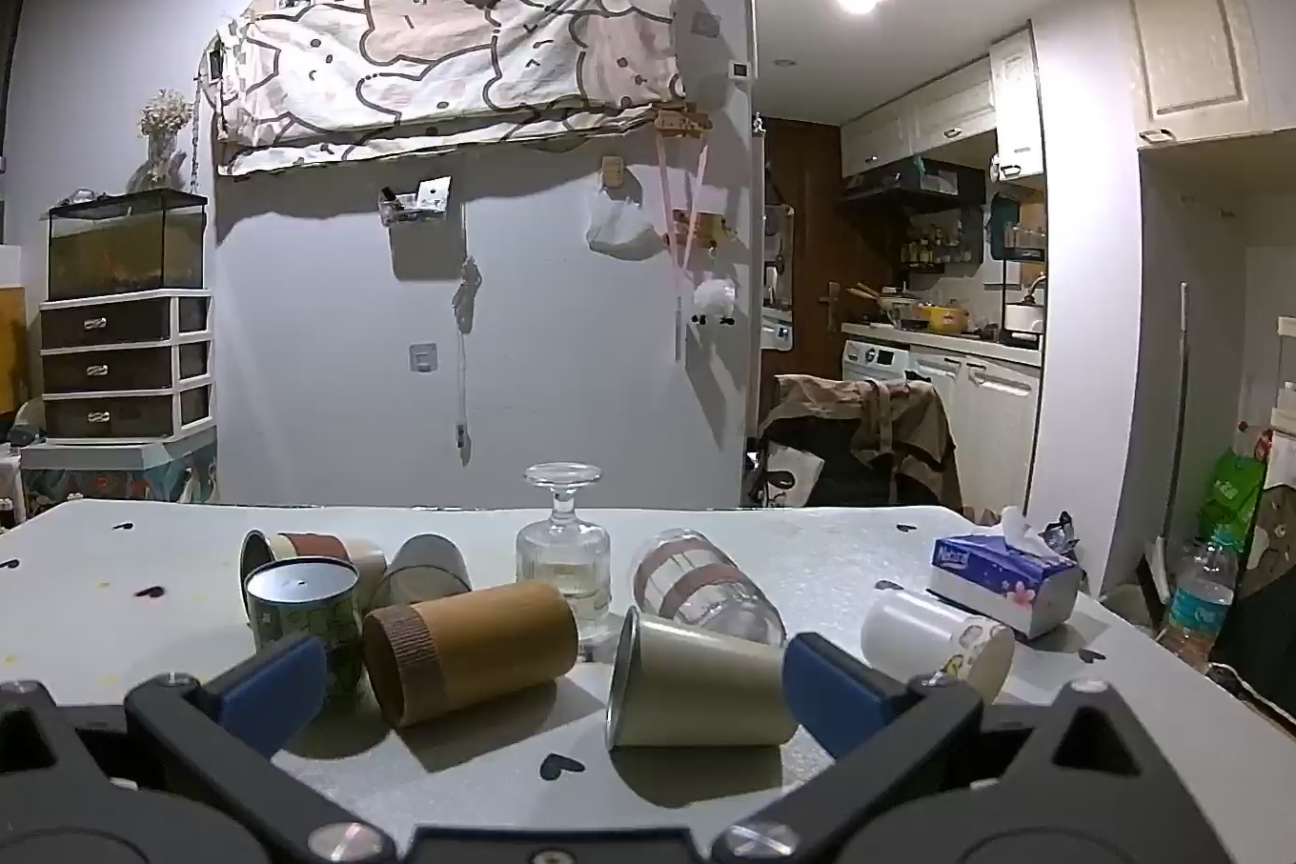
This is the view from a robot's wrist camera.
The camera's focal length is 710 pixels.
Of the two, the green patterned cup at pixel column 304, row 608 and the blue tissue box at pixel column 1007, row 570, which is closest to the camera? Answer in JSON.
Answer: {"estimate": "green patterned cup"}
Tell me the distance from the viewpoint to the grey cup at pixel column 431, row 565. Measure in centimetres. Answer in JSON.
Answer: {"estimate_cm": 46.6}
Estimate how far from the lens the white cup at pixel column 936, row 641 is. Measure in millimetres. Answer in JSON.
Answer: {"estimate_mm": 389}
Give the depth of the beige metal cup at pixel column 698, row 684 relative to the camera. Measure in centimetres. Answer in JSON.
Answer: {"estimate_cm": 34.9}
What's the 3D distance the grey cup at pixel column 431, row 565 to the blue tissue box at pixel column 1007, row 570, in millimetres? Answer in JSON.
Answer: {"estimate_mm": 442}
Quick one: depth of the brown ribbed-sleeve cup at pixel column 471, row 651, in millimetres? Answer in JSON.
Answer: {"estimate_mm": 393}
